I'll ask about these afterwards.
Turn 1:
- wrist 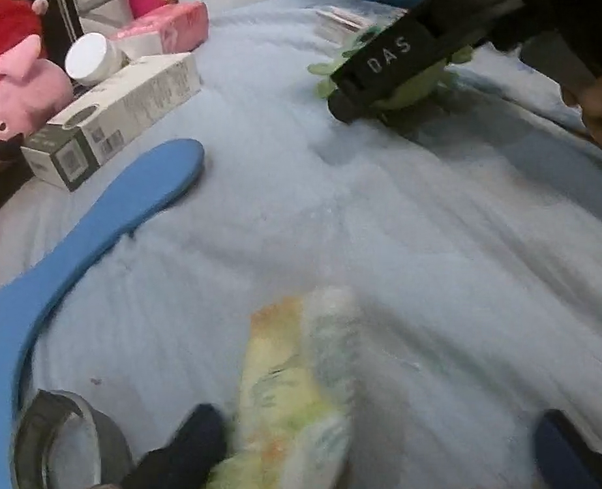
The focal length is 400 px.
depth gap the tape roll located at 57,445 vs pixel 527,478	3cm.
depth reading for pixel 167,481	7cm.
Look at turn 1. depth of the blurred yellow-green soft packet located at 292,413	9cm.
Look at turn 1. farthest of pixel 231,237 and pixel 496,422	Pixel 231,237.
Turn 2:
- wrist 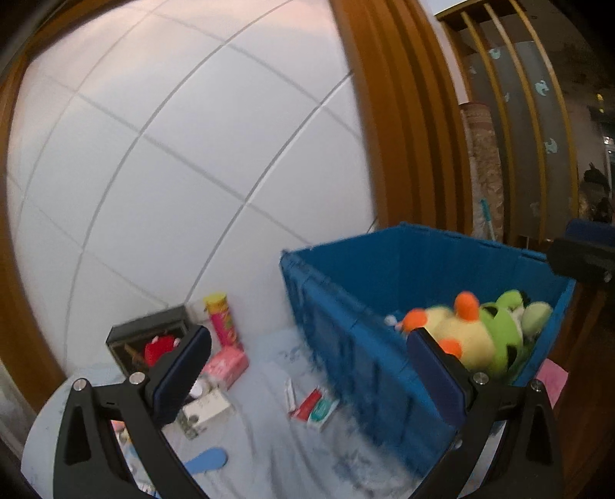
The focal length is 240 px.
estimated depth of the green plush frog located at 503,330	24cm.
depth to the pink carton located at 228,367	55cm.
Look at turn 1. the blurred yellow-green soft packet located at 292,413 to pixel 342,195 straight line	11cm.
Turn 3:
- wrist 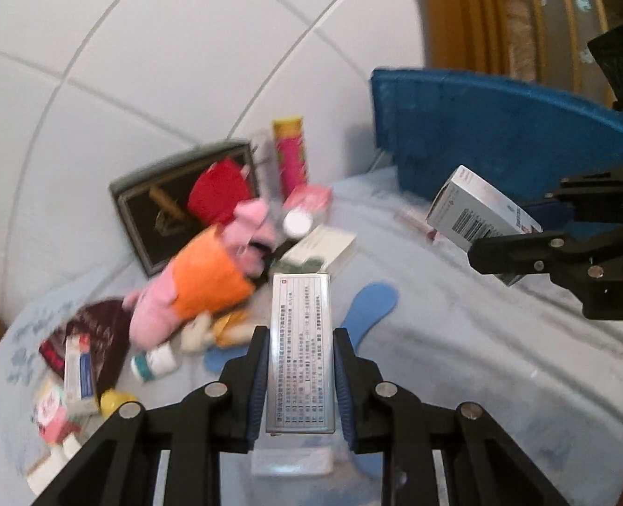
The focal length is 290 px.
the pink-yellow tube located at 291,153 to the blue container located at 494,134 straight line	40cm.
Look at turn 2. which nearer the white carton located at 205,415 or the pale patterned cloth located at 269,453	The pale patterned cloth.
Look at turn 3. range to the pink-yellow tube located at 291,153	58cm.
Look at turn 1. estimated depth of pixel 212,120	26cm.
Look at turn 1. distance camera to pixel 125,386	13cm.
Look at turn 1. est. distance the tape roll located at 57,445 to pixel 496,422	16cm.
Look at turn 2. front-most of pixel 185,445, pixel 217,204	Pixel 185,445.
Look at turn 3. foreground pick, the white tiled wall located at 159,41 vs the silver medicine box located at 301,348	The silver medicine box.
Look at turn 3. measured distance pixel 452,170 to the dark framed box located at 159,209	54cm.
